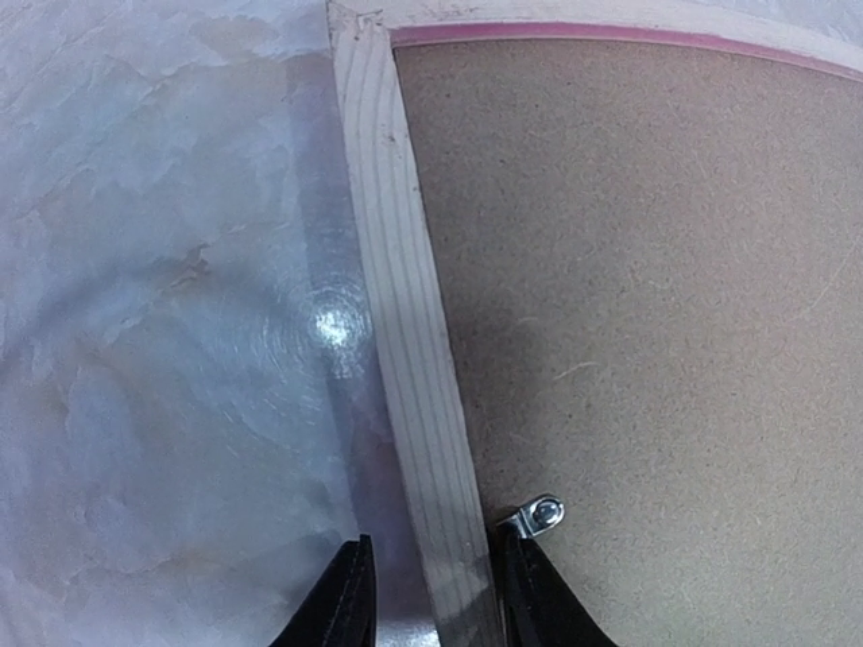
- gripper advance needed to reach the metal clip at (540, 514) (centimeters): 1.3
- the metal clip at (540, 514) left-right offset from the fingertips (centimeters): 2.5 right
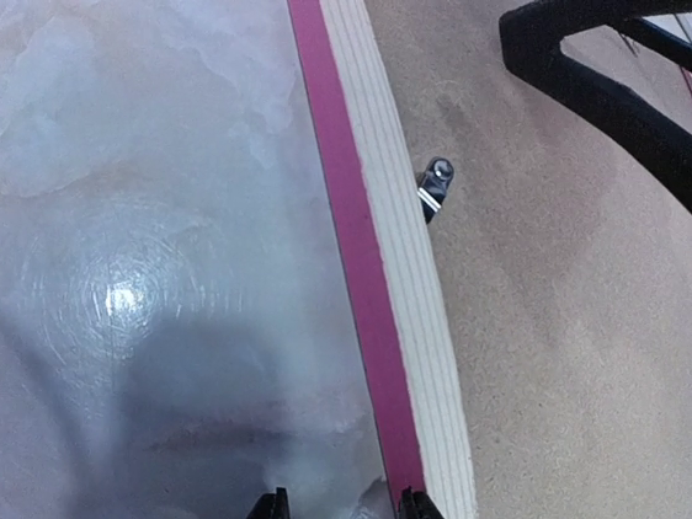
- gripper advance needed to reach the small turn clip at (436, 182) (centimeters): 6.7
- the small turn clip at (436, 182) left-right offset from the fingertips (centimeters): 2.9 right
